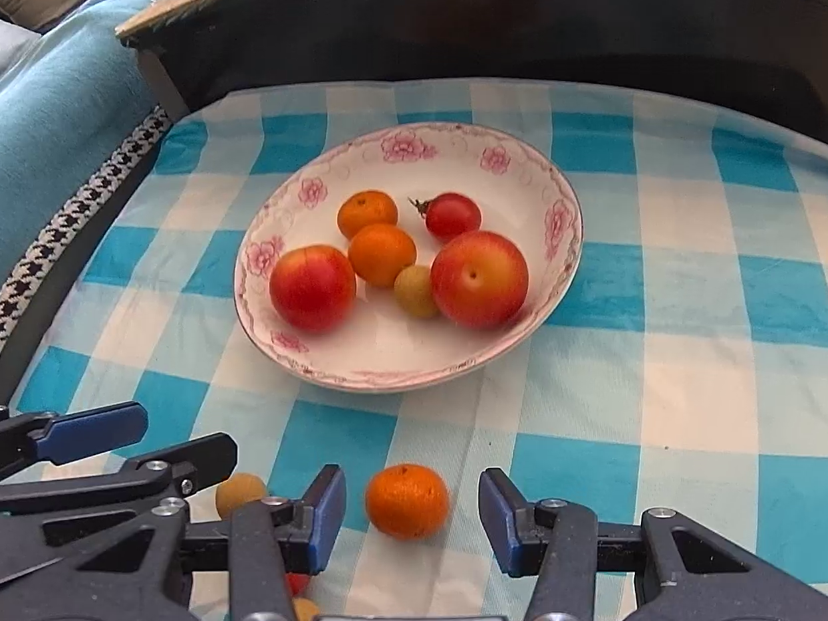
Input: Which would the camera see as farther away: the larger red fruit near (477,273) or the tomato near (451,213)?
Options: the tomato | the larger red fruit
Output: the tomato
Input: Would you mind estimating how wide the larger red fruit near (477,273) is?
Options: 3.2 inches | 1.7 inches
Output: 1.7 inches
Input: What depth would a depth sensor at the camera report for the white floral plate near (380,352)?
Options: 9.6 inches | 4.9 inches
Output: 9.6 inches
